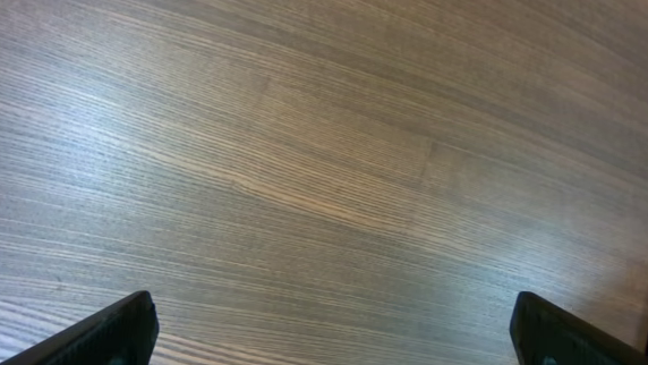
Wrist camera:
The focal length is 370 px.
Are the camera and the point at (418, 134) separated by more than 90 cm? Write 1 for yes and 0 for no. 0
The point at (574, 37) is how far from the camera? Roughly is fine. 40 cm
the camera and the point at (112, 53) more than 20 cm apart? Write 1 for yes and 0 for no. 1
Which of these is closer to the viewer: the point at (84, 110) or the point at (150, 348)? the point at (150, 348)
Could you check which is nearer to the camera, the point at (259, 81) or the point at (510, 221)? the point at (259, 81)
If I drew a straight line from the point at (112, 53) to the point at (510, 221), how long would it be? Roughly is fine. 39 cm
